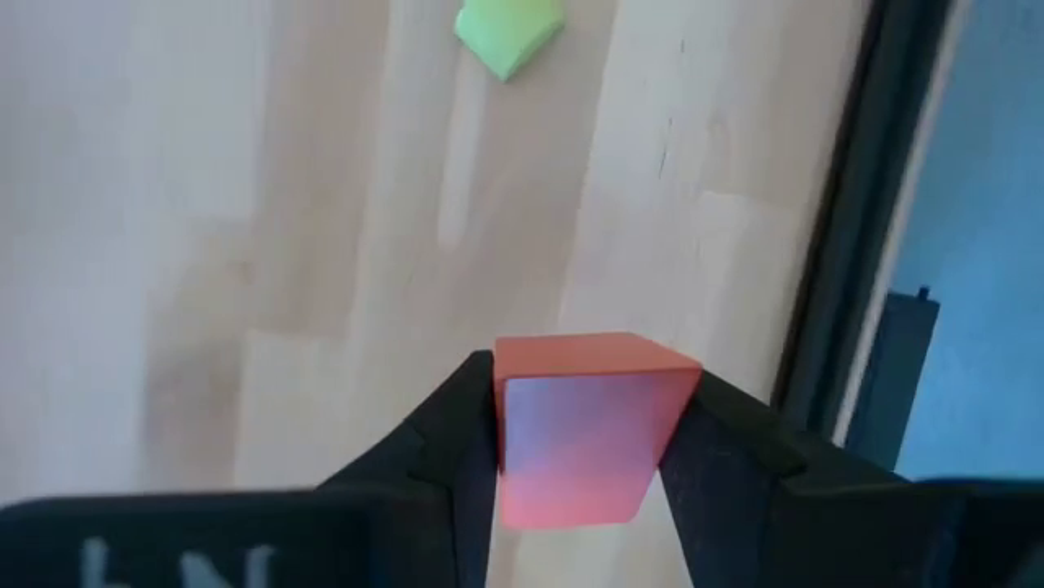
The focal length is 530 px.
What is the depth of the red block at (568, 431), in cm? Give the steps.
True span ≈ 2.9 cm
Edges: (498, 431), (674, 431)
Apparent span = 674 − 498 = 176 px
Distance from the camera = focal length × true span / apparent span = 530 × 2.9 / 176 = 8.7 cm
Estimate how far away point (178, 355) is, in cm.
24.9
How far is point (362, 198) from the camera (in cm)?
23.3
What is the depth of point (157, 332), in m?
0.25
